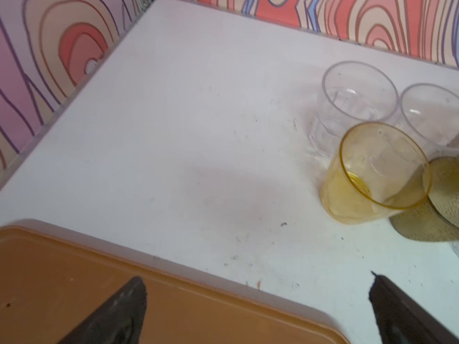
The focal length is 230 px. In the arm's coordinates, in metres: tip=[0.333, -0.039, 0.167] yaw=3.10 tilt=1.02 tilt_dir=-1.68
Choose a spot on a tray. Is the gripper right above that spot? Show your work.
Tray: pixel (30, 296)
Going straight down, the gripper lands at: (238, 304)
Error right in the picture ≈ -0.192 m
Error up in the picture ≈ 0.008 m
Picture right, in the arm's axes = (cos(yaw), sin(yaw)) = (cos(3.10), sin(3.10)) = (-0.999, 0.042)
Picture up, in the arm's axes = (-sin(yaw), cos(yaw)) = (-0.042, -0.999)
Move = error right × picture right + error up × picture up = -0.192 × (-0.999, 0.042) + 0.008 × (-0.042, -0.999) = (0.191, -0.016) m
Target = tip + move = (0.333, -0.039) + (0.191, -0.016) = (0.524, -0.055) m
Distance to move = √(0.191² + (-0.016)²) = 0.192 m
Lined up (within 0.02 m)? 0.192 ≥ 0.02, so no
